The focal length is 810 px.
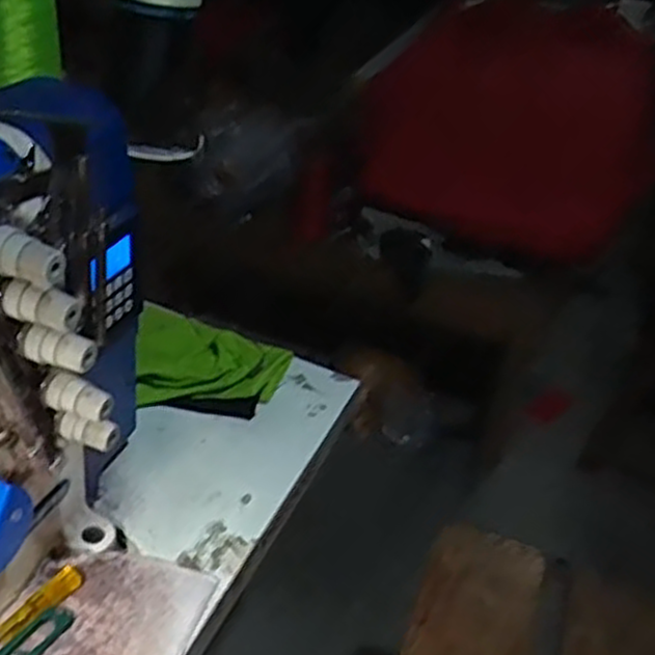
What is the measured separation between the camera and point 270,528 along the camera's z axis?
2.217ft

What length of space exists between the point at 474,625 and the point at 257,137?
1.072 metres

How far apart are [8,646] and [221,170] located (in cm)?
121.7

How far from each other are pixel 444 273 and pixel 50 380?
1130mm

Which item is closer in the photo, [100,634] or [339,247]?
[100,634]

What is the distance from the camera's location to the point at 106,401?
1.513 feet

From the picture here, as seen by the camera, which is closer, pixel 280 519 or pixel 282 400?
pixel 280 519

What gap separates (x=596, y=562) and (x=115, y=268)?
133.0 cm

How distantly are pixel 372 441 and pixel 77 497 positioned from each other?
47.77 inches

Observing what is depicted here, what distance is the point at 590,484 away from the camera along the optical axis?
1.698m

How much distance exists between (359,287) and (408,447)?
375mm

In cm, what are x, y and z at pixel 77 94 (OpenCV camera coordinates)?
(-15.8, -14.7, 49.6)

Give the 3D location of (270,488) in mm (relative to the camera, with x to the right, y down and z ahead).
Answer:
(-49, 136, 694)

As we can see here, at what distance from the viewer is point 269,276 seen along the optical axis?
1759 millimetres

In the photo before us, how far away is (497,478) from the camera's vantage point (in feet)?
5.673

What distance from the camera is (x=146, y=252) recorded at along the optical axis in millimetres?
1787

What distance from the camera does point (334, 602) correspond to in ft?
4.528

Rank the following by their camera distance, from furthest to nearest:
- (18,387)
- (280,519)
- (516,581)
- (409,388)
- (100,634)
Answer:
1. (409,388)
2. (516,581)
3. (280,519)
4. (100,634)
5. (18,387)

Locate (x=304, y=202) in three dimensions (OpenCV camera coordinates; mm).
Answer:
(-47, -252, 1629)

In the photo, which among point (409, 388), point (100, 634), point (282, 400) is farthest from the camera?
point (409, 388)

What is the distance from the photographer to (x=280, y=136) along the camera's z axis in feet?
5.321

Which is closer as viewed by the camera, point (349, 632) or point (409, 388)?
point (349, 632)

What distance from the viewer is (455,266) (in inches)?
59.58
